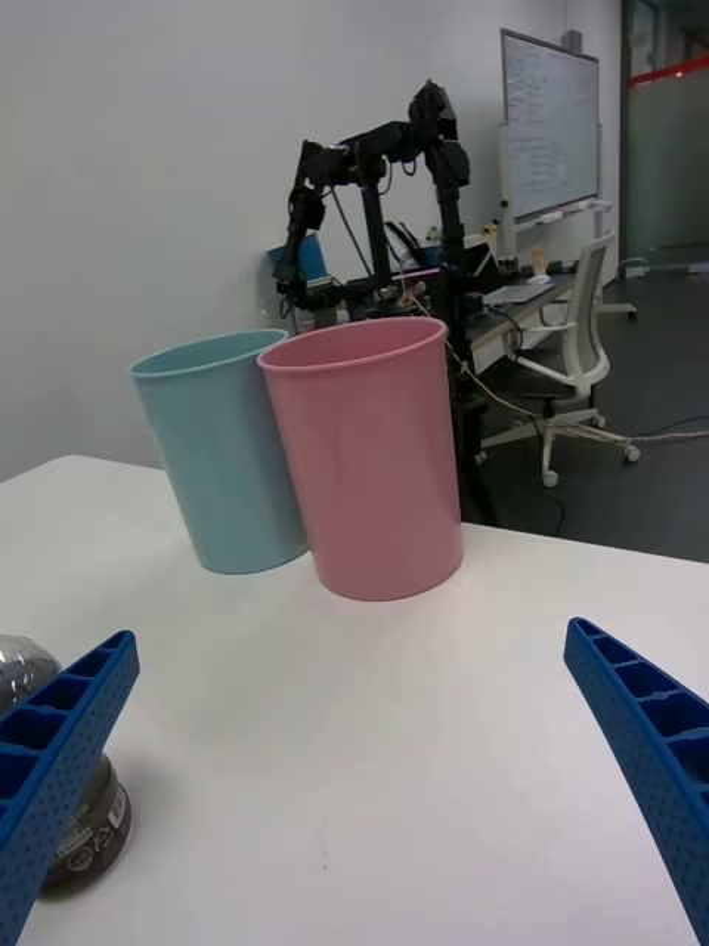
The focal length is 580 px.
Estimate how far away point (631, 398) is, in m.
3.070
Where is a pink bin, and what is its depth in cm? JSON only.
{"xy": [368, 438], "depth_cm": 45.5}
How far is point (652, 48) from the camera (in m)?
5.407
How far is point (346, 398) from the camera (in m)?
0.440
